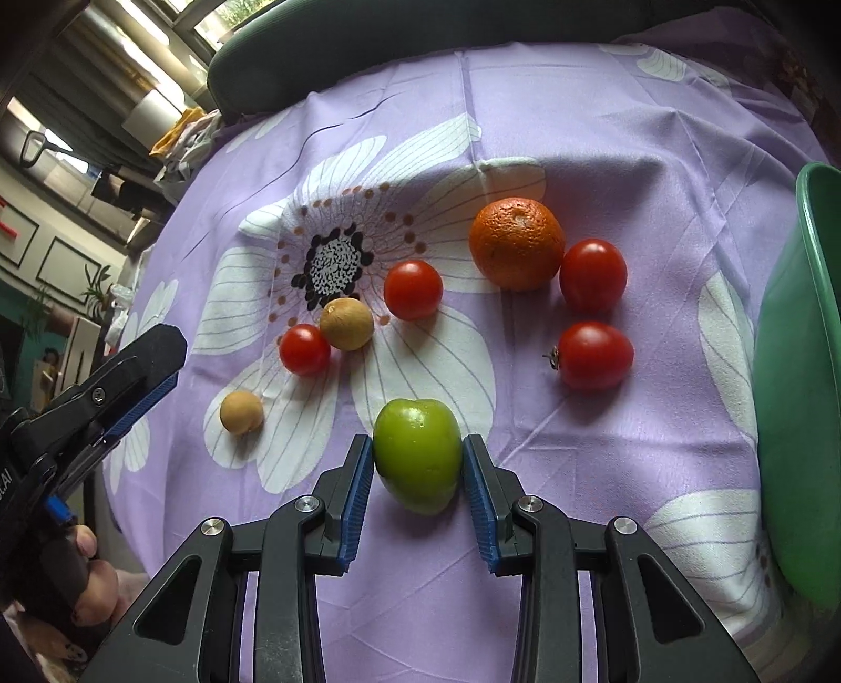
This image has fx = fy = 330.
To place a cup beside the orange near (516,243) on the side away from the smaller tan fruit near (241,412), should it go left or right of the orange near (516,243) in the image? Answer: right
If I exchange the positions of the red tomato near (593,275) and the tan round fruit near (347,323), which way does the tan round fruit near (347,323) travel in this photo, left or right? Answer: right
If a vertical line swept across the image from right to left, which would it hit last: the red tomato near (593,275) or the tan round fruit near (347,323)? Answer: the tan round fruit
Turn the image a quarter turn anticlockwise: which of the smaller tan fruit near (241,412) or the red tomato near (593,275) is then nearer the right-hand edge? Answer: the smaller tan fruit
